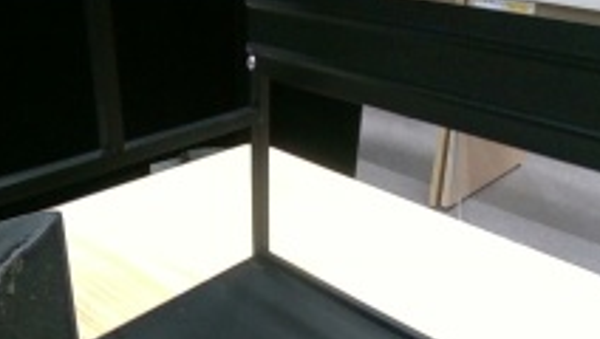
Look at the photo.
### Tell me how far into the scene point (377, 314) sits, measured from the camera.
It's 423 millimeters away.

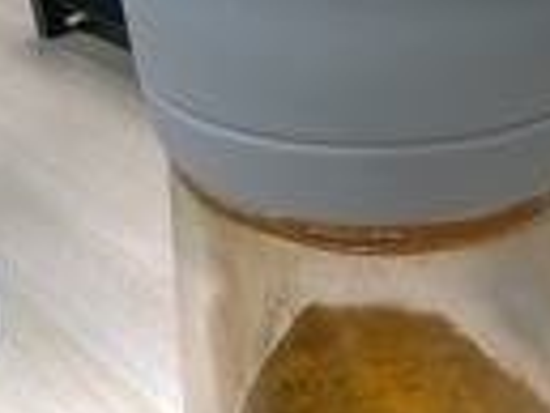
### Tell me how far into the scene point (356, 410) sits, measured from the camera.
It's 105 millimeters away.

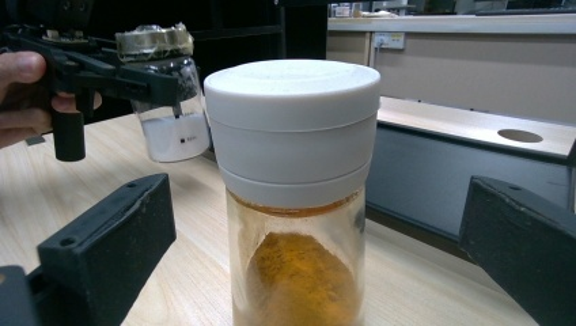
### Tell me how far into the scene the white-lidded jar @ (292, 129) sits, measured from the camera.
It's 80 millimeters away.

